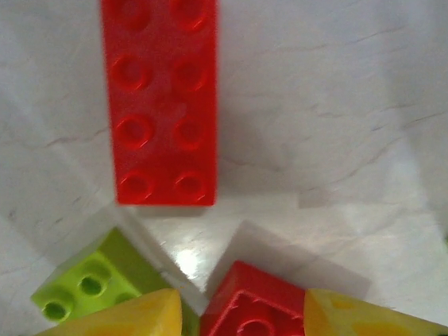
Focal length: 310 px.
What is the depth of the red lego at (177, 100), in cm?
8.7
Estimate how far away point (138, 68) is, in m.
0.084
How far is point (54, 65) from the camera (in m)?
0.102
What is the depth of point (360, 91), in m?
0.110
